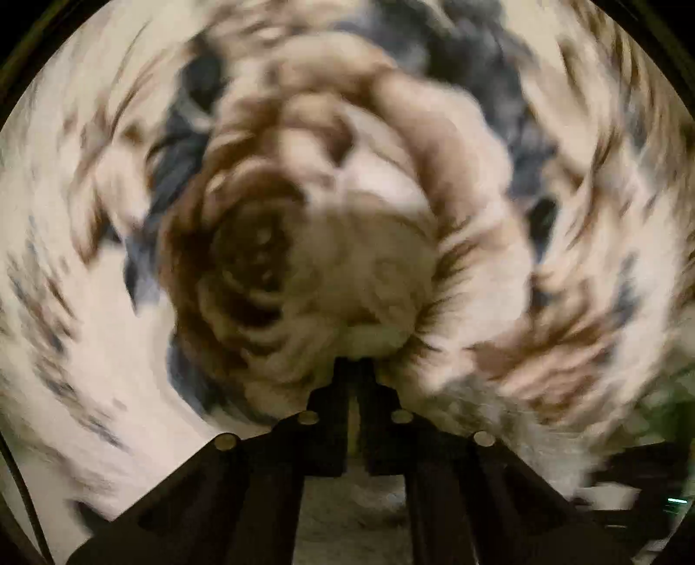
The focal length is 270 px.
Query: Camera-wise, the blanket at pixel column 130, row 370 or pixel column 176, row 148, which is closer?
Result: pixel column 176, row 148
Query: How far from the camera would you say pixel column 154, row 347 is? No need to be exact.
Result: 121 mm
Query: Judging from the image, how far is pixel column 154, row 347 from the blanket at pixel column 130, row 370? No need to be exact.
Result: 38 mm
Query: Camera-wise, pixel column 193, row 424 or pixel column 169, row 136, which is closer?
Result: pixel column 169, row 136
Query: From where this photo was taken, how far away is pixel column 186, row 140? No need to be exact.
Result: 90 mm
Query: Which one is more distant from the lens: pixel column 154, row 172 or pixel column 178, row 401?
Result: pixel column 178, row 401
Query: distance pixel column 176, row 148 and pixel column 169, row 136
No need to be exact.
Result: 9 mm
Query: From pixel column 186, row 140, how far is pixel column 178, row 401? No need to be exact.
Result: 146 mm
